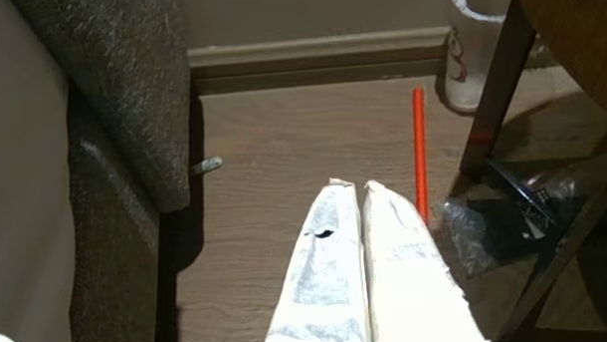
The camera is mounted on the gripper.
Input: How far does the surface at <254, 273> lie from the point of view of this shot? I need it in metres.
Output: 0.786m
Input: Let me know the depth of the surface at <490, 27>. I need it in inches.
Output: 28.4in
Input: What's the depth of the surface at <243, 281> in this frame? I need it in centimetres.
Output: 78.1cm
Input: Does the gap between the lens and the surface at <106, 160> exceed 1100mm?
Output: no
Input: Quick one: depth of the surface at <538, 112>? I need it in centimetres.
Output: 87.3cm
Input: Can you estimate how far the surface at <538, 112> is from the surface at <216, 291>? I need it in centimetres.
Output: 48.5cm
